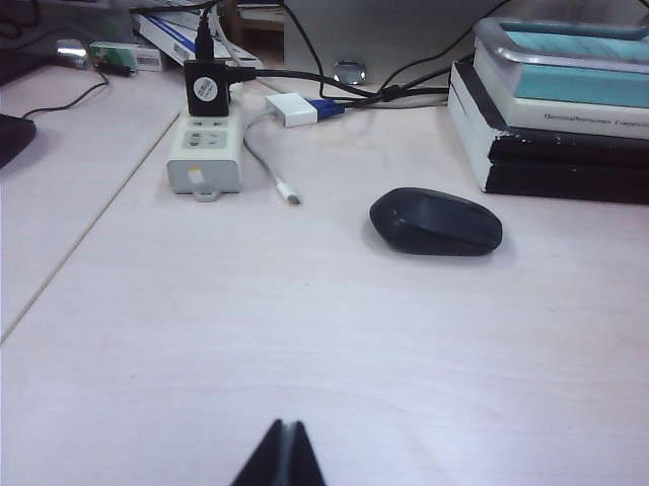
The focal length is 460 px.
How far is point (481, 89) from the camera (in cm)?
48.3
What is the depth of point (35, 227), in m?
0.339
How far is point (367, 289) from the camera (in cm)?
30.5
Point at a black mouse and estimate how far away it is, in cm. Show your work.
Location: (436, 221)
Opposite edges: (371, 218), (502, 227)
Span in the image = sqrt((502 - 371)^2 + (227 - 218)^2) = 131 px
Physical span ≈ 9.7 cm
Depth = focal length * physical span / span in the image = 460 * 9.7 / 131 = 34.1 cm
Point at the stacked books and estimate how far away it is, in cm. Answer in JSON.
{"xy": [553, 153], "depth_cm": 40.0}
